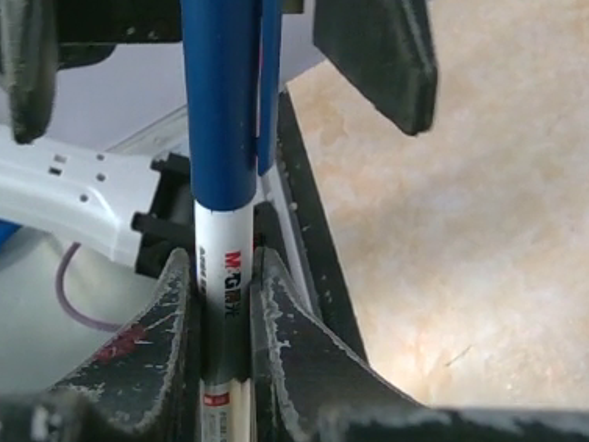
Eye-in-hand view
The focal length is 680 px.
Which of the two, the spot at column 108, row 386 or the spot at column 147, row 14, is further from the camera?
1. the spot at column 108, row 386
2. the spot at column 147, row 14
2
What distance separates the spot at column 274, row 53 from the camera?
1. 16 cm
2. 10 cm
3. 6 cm
4. 27 cm
2
Measured from the camera, is the spot at column 177, row 192 farther than the spot at column 413, row 100?
1. Yes
2. No
1
If you stretched a string from the spot at column 108, row 386 straight to the spot at column 147, row 14, how long would it be?
1. 13 cm
2. 8 cm
1
Estimate the camera's range to the spot at column 378, row 317.
1. 70 cm
2. 99 cm
3. 50 cm
4. 139 cm
3
Find the real distance, not the image one, between the spot at column 413, row 100 and the spot at column 378, row 317.
1. 39 cm
2. 59 cm
1
